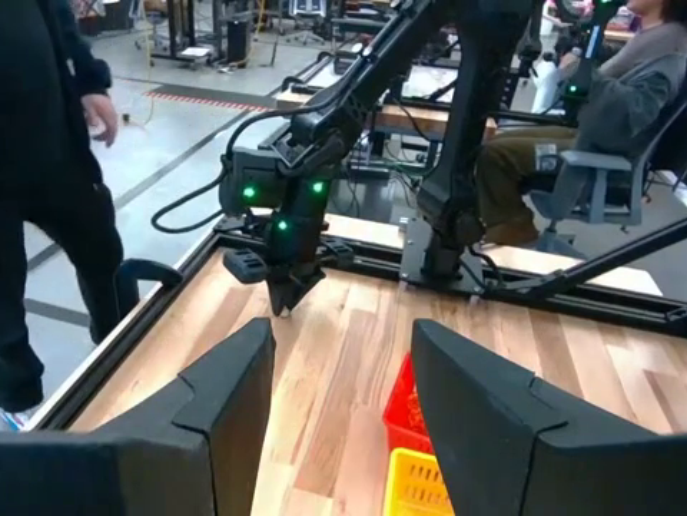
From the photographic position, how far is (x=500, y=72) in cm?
55.1

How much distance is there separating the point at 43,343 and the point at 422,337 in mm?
2003

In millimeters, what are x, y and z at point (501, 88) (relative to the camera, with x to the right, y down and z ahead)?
(187, -202, 566)

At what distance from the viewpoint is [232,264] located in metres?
0.55

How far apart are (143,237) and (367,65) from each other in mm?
2224

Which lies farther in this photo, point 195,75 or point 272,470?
point 195,75

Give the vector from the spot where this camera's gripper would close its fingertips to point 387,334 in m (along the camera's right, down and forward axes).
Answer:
(0.057, 0.084, 0.526)

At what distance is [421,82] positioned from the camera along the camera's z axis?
76.98 inches

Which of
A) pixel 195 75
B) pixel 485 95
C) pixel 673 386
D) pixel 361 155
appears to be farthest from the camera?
pixel 195 75

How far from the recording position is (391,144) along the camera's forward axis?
2.99 meters

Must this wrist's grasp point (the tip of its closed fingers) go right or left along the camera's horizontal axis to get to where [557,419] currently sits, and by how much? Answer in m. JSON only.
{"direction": "right", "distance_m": 0.027}

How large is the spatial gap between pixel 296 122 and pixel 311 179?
0.215 feet

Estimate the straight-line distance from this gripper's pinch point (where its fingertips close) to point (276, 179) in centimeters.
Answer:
43.0

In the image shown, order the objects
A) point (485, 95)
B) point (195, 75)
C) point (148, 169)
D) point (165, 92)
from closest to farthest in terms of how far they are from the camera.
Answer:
point (485, 95) < point (148, 169) < point (165, 92) < point (195, 75)

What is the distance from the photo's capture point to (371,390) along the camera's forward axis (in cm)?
54.7

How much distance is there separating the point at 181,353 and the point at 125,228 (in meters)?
2.22

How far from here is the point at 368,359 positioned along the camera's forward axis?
1.939 feet

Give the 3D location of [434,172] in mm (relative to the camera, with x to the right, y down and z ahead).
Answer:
(125, -119, 660)

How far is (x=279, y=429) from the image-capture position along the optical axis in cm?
48.6

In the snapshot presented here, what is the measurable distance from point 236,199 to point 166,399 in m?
0.46

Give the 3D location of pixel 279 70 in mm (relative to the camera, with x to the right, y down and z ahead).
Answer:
(-796, -2314, 5699)

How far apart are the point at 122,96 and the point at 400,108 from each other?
3.98 metres

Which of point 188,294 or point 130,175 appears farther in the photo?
point 130,175

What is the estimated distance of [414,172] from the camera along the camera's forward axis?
9.350ft

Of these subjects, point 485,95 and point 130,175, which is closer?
point 485,95

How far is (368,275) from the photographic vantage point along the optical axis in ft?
2.47

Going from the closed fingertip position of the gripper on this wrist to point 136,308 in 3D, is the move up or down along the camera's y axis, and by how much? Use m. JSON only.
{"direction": "down", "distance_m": 0.047}
